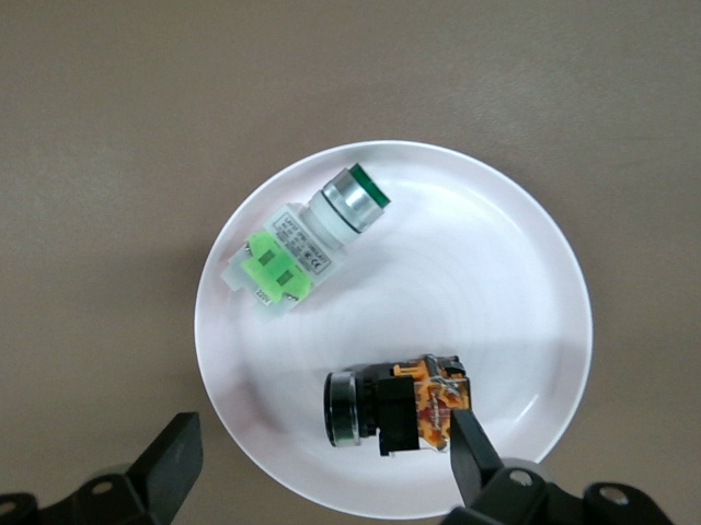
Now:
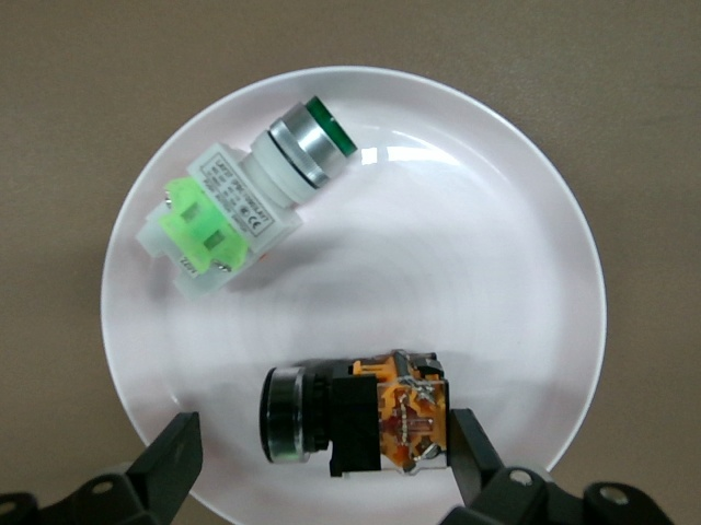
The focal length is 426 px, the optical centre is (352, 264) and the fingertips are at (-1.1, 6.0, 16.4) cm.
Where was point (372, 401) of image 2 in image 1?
[410, 396]
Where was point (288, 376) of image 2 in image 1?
[343, 379]
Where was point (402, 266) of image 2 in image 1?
[428, 287]
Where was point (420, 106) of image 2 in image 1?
[438, 164]
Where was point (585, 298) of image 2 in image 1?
[574, 308]
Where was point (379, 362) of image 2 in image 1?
[413, 365]
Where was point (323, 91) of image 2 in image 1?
[362, 156]
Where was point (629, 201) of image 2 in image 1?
[608, 228]
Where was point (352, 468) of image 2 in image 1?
[396, 449]
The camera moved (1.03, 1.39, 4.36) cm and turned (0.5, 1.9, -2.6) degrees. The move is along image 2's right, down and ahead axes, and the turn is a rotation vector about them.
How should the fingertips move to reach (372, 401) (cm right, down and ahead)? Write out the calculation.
Match in image 1: (410, 396)
Lens distortion: small
With the camera's turn undone = (410, 396) rotated by (-0.5, -1.9, 2.6) degrees = (390, 402)
Shift in x = 390 - 372 = 18 px
Pixels from centre = 390 - 352 = 38 px
Depth = (focal length · move right - pixels from centre · move ahead) / shift = (426 · 1.03 - 38 · 4.36) / 18 = (438.78 - 165.68) / 18 = 273.1 / 18 = 15.2 cm
Right of the camera = (x - centre x) · depth / focal length = (372 - 352) · 15.2 / 426 = 0.7 cm
Down from the camera = (y - centre y) · depth / focal length = (401 - 264) · 15.2 / 426 = 4.9 cm
From the fingertips = (right, down, depth) - fingertips = (0.7, 4.9, 15.2) - (-1.1, 6.0, 16.4) = (1.8, -1.1, -1.2) cm
Between the fingers? maybe
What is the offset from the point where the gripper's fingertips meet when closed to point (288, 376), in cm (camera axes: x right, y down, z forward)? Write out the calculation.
Match in image 1: (343, 379)
Lens distortion: small
With the camera's turn undone = (343, 379) rotated by (-0.5, -1.9, 2.6) degrees = (324, 382)
Shift in x = 324 - 288 = 36 px
Pixels from centre = 324 - 352 = -28 px
Depth = (focal length · move right - pixels from centre · move ahead) / shift = (426 · 1.03 - (-28) · 4.36) / 36 = (438.78 - (-122.08)) / 36 = 560.86 / 36 = 15.6 cm
Right of the camera = (x - centre x) · depth / focal length = (288 - 352) · 15.6 / 426 = -2.3 cm
Down from the camera = (y - centre y) · depth / focal length = (376 - 264) · 15.6 / 426 = 4.1 cm
From the fingertips = (right, down, depth) - fingertips = (-2.3, 4.1, 15.6) - (-1.1, 6.0, 16.4) = (-1.2, -1.9, -0.8) cm
Between the fingers? no
